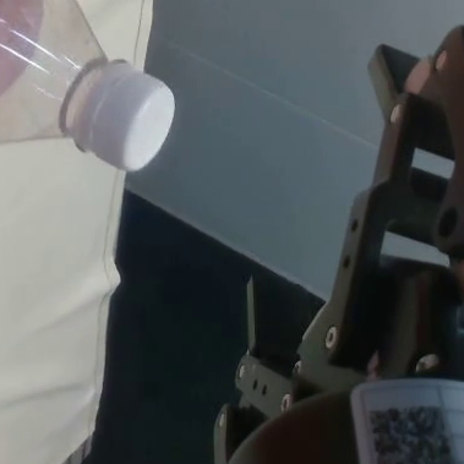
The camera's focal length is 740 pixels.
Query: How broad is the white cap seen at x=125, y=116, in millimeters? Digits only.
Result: 30
